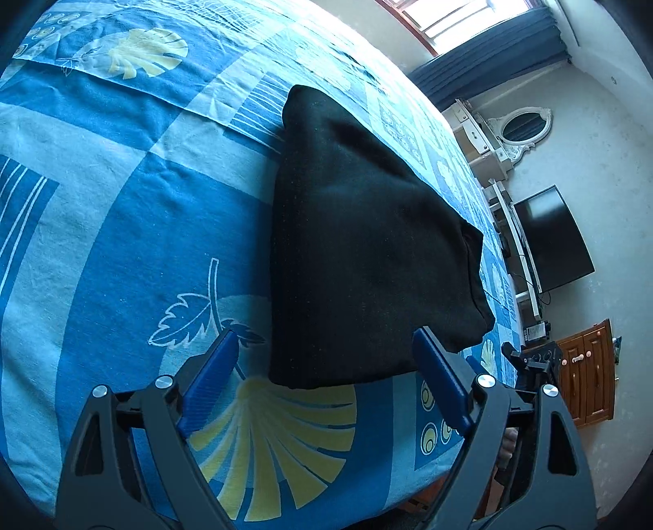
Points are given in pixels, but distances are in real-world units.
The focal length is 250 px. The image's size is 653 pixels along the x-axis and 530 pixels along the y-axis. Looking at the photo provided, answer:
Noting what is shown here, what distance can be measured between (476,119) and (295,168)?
3284mm

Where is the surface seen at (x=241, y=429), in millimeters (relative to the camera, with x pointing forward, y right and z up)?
(102, -43, -84)

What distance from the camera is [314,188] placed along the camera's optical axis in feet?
0.477

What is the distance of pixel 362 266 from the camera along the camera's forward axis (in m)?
0.151

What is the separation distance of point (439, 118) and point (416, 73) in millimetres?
1740

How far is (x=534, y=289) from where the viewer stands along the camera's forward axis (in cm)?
133.7

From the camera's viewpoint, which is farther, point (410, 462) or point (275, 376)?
point (410, 462)

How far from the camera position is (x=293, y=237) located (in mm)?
132

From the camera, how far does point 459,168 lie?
85.6 cm

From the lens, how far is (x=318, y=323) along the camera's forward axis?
0.392 ft

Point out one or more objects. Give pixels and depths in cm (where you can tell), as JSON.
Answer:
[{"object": "television", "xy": [551, 241]}, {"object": "wooden cabinet", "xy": [588, 367]}, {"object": "black pants", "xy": [359, 245], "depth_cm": 15.5}, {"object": "blue patterned bed sheet", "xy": [102, 212]}]

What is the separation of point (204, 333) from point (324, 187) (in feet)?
0.358

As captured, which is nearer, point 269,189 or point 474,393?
point 474,393

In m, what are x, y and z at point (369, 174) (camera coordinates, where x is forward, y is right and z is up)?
(0.195, 0.036, 0.073)

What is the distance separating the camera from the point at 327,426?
0.440 ft

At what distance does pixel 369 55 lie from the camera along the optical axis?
27.47 inches

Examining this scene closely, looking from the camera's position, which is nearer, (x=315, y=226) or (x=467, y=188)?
(x=315, y=226)

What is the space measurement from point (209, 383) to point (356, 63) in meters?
0.716
